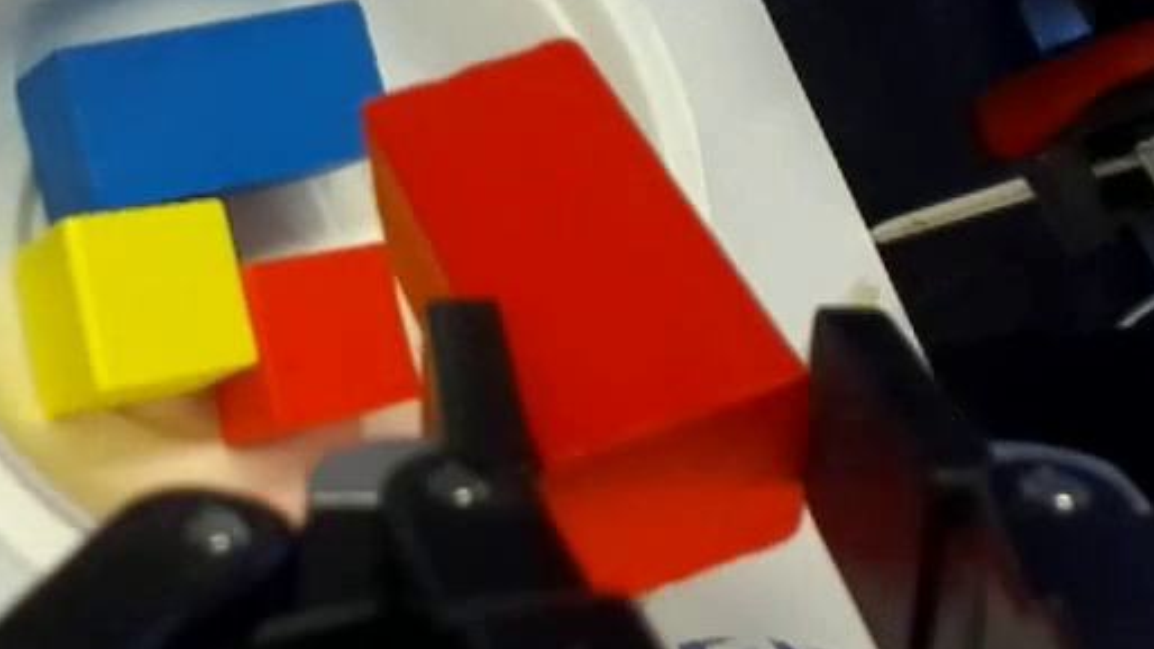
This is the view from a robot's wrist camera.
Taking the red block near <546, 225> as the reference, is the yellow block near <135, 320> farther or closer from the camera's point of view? Farther
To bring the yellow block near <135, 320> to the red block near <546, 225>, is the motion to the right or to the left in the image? Right
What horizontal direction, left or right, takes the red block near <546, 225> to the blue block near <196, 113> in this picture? Left
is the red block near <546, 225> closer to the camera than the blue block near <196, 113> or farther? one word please Closer
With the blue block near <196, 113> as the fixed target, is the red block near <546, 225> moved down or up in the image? Up
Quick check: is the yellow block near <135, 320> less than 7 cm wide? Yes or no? Yes
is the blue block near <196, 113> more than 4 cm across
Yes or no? No
